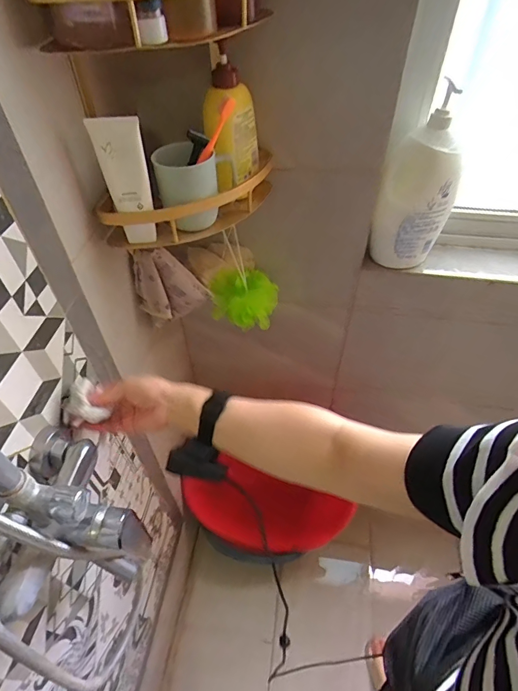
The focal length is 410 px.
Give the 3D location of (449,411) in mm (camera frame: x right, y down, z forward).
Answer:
(541, 187, 1149)

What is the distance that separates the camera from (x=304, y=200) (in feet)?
2.368

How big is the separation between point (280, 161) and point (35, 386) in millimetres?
496

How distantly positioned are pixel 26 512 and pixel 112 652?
565 mm

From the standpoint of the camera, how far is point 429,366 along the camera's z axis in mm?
1039

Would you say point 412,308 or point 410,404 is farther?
point 410,404

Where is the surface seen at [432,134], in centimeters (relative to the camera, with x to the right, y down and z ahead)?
(28.1, -34.0, 65.4)

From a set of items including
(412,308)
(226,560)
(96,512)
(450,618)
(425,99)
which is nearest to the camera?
(96,512)

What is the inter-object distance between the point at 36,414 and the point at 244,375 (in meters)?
0.712

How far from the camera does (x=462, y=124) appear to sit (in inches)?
25.10

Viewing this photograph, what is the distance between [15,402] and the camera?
432 mm

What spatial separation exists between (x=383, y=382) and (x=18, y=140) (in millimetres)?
972

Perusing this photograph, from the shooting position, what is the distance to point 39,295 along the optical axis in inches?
17.95

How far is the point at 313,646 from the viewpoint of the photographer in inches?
45.08

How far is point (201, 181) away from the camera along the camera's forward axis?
1.799ft

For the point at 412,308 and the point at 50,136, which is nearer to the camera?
the point at 50,136

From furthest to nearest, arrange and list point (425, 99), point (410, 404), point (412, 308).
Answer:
point (410, 404), point (412, 308), point (425, 99)

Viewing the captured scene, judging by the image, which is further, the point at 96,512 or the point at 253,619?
the point at 253,619

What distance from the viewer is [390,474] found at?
0.352m

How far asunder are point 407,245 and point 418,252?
0.109ft

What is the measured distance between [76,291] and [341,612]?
1262 mm

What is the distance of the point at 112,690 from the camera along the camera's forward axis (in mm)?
768

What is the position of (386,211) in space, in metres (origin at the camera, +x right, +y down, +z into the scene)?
(0.223, -0.234, 0.708)
